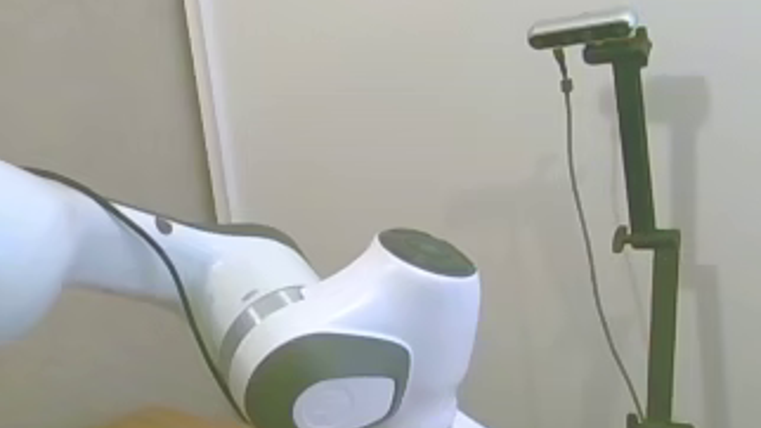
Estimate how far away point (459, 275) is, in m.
0.598
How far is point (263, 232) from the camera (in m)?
0.678
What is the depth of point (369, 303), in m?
0.589
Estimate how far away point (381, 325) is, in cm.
59.2
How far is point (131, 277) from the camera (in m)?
0.624
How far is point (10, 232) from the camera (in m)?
0.458
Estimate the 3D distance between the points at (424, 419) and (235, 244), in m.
0.178
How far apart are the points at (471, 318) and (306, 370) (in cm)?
12.4
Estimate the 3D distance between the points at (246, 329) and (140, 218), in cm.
10.3
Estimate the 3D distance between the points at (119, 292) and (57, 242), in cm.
14.5
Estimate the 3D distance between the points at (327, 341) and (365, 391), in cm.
4.2
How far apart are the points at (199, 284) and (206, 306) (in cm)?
1.8
